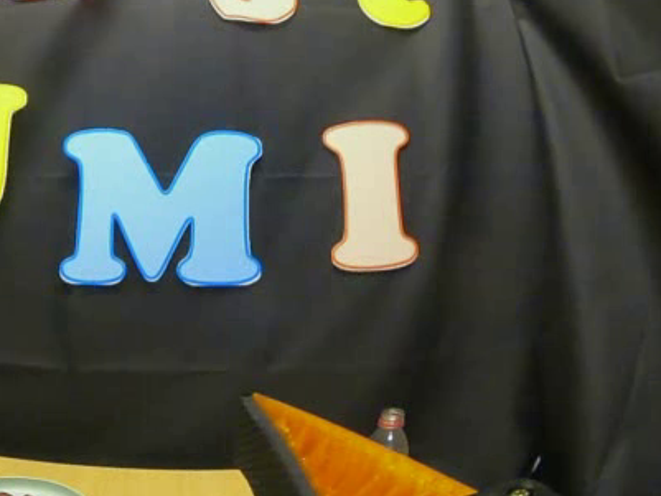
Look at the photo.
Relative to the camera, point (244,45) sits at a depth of 939 millimetres.
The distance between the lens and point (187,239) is 890 millimetres.
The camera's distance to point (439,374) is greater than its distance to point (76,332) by 153 millimetres.
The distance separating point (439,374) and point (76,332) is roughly 669 millimetres.
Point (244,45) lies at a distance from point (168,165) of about 310 millimetres.
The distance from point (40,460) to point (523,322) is 911 millimetres.
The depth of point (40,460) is 799 millimetres.
